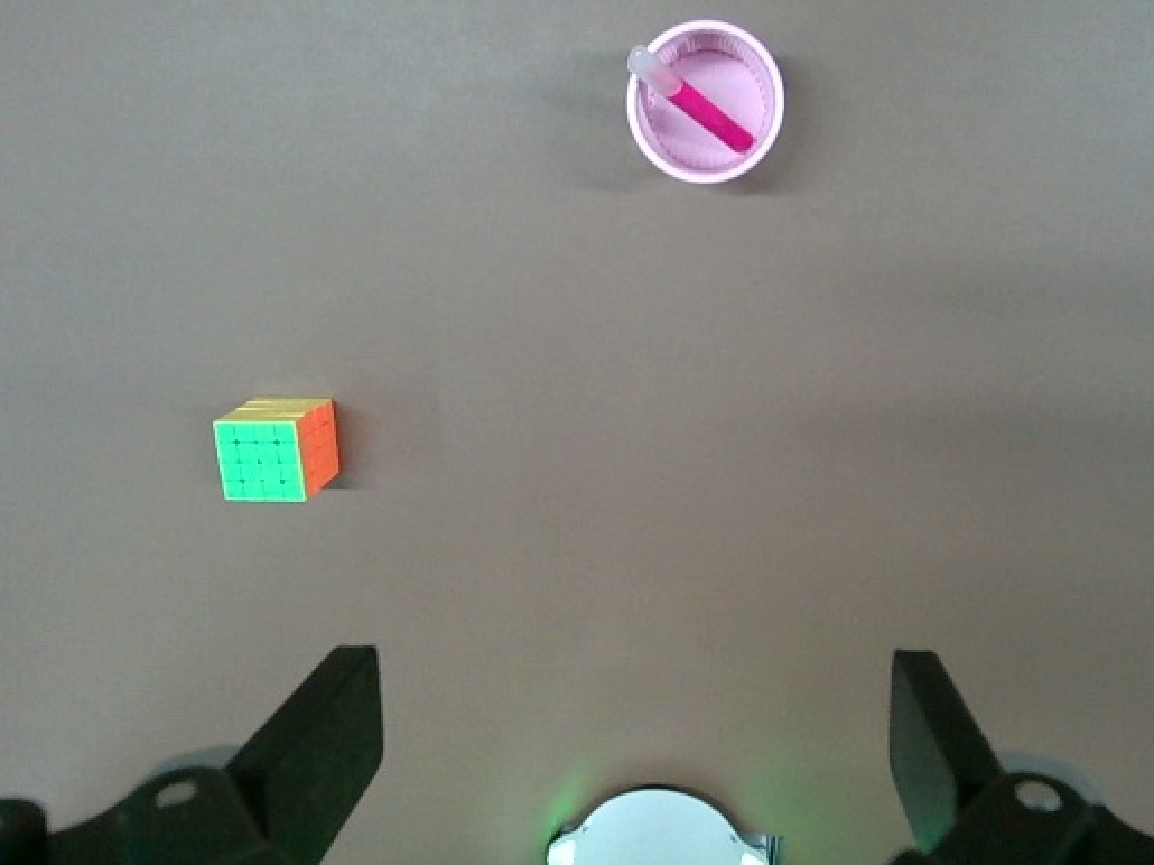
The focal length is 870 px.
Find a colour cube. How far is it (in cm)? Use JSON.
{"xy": [276, 449], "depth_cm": 59.5}
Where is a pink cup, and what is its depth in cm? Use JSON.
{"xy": [715, 57], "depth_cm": 54.5}
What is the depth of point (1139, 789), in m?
0.698
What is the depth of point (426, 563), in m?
0.674
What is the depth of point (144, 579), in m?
0.688
